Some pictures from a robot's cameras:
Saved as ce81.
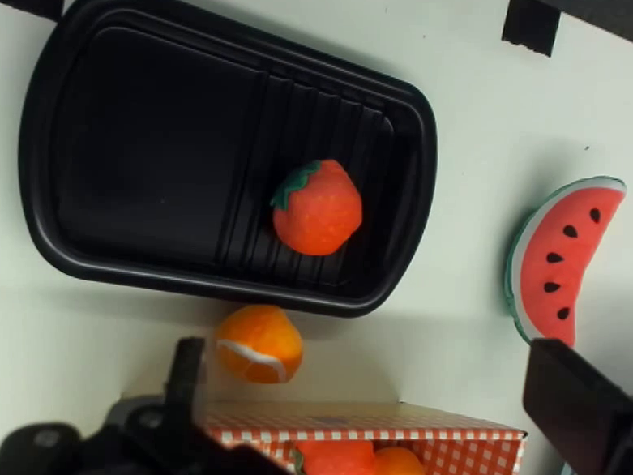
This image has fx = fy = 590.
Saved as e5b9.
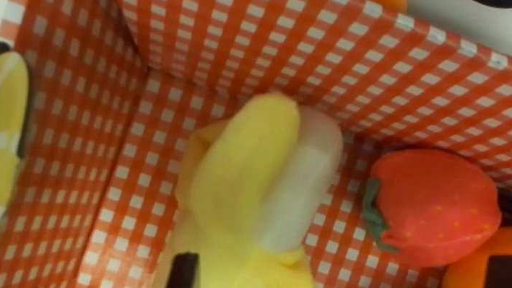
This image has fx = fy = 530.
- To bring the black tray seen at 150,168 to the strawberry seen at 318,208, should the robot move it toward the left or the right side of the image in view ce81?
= right
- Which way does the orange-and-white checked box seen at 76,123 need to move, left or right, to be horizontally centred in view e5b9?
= right
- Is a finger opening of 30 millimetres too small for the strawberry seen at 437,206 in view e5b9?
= Yes.
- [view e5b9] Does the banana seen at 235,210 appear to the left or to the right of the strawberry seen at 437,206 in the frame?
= left
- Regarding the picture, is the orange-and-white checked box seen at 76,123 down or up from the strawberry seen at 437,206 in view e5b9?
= up
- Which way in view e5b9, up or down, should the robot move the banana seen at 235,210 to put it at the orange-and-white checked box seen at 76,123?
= up
